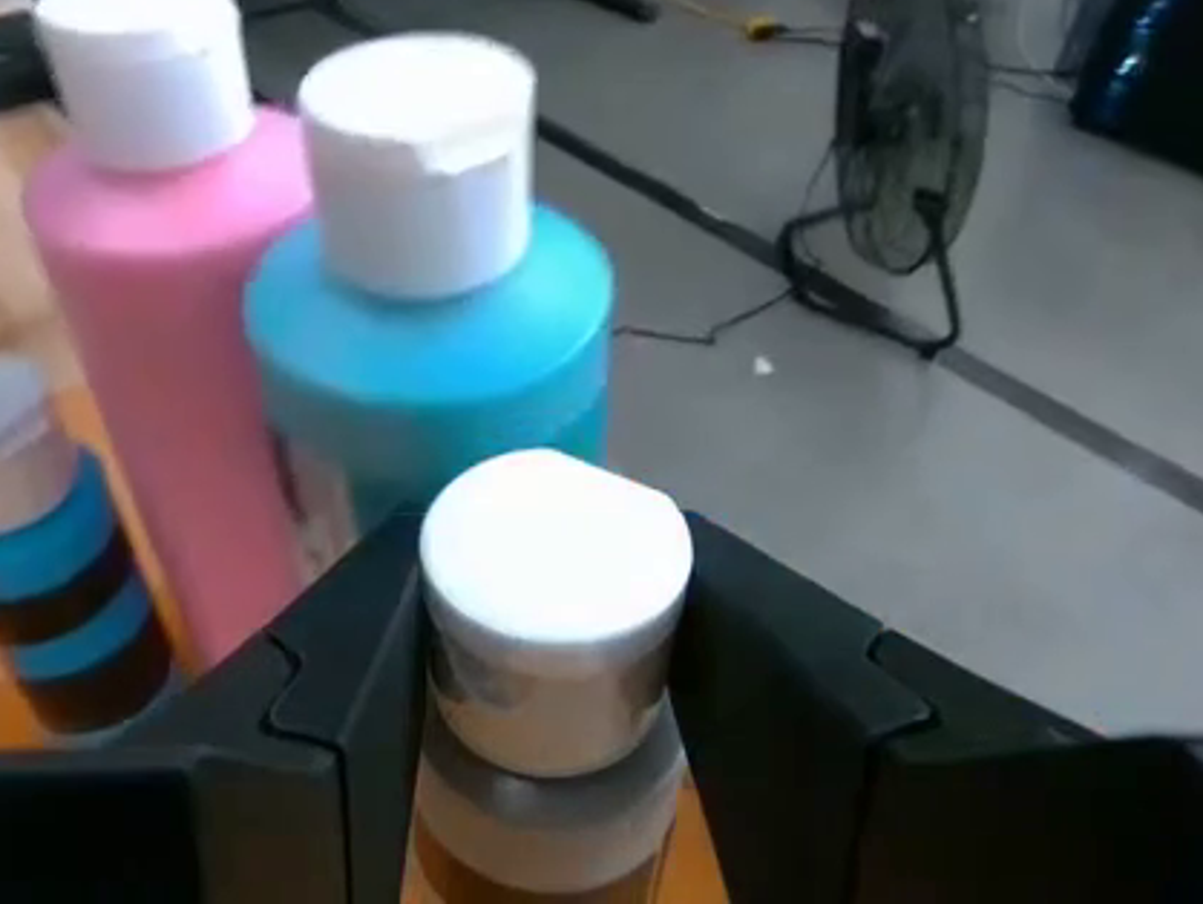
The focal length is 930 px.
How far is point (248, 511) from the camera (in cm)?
16.9
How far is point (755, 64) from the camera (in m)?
2.582
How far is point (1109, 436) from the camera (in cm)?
148.1
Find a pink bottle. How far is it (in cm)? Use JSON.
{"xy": [168, 194], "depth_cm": 13.6}
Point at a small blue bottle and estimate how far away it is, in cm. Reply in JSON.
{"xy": [430, 297], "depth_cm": 11.1}
